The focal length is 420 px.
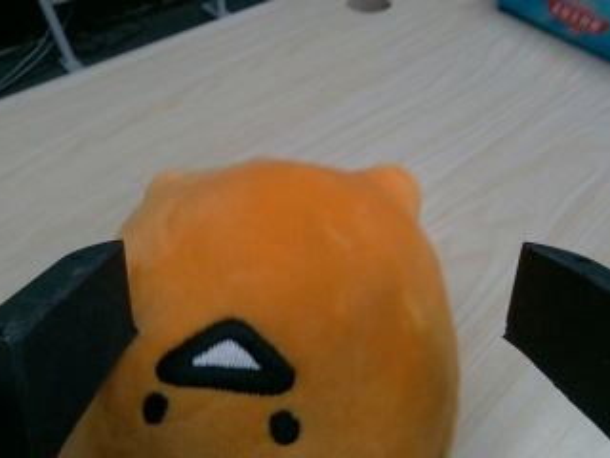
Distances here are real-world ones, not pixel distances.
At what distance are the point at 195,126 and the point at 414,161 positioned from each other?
0.166 metres

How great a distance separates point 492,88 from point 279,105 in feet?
0.571

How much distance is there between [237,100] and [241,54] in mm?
78

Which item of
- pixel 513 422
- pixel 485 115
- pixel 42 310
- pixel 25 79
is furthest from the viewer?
pixel 25 79

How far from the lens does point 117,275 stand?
0.265ft

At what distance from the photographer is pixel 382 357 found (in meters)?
0.102

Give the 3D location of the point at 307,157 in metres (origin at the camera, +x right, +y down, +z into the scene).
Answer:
(0.002, -0.050, 0.291)

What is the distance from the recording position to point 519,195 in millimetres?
265

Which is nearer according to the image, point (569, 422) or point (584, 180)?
point (569, 422)

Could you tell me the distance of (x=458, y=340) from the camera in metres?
0.200

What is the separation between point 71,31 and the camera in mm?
1865

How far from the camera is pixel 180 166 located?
0.286 meters

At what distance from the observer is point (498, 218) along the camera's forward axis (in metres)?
0.253

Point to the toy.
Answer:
(288, 315)

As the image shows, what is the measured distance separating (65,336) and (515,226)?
246 millimetres

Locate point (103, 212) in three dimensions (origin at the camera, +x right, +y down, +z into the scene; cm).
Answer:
(-13.0, -1.0, 25.9)

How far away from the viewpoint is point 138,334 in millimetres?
90

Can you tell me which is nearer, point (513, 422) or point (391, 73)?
point (513, 422)
